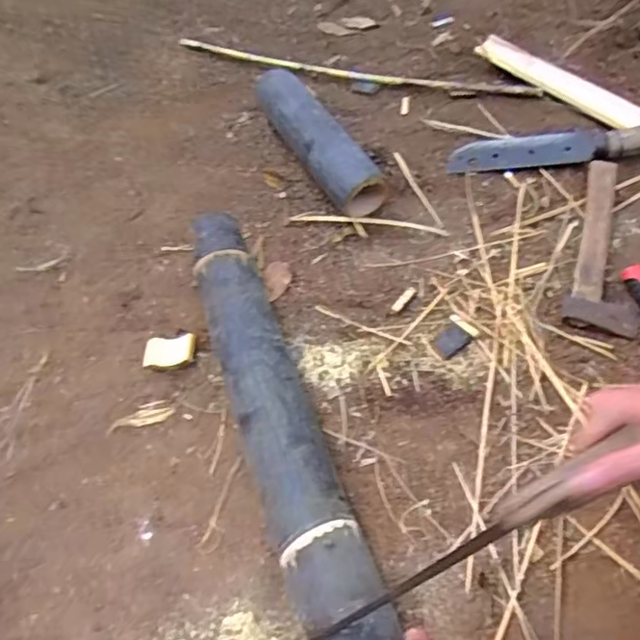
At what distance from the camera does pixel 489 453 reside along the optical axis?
64.5 cm

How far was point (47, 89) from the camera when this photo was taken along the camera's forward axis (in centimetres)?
118.7

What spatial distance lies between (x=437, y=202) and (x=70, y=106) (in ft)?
2.410

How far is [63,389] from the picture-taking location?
0.753 meters

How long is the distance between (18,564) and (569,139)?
2.951ft

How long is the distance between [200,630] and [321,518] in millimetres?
163

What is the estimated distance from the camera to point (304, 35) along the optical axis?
1.240m

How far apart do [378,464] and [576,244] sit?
0.407 meters

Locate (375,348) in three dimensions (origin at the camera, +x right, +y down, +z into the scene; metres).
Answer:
(0.071, 0.036, 0.751)

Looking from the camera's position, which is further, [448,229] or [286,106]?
[286,106]

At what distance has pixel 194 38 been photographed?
1.268 m

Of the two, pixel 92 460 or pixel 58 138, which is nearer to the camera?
pixel 92 460

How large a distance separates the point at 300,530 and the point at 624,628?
0.310 meters

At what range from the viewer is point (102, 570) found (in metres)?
0.625

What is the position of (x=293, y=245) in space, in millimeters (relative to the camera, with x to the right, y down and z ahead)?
(-38, -109, 866)

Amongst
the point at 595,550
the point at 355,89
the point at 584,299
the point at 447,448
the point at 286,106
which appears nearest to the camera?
the point at 595,550

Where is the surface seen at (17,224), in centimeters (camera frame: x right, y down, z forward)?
(-47.2, -15.1, 95.5)

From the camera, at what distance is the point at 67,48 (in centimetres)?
127.9

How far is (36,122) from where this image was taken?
1.132 meters

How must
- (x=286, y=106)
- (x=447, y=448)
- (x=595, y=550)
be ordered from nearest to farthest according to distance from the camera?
(x=595, y=550) → (x=447, y=448) → (x=286, y=106)

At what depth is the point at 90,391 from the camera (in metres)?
0.749

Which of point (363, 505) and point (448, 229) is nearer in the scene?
point (363, 505)

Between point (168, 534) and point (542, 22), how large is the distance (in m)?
1.056
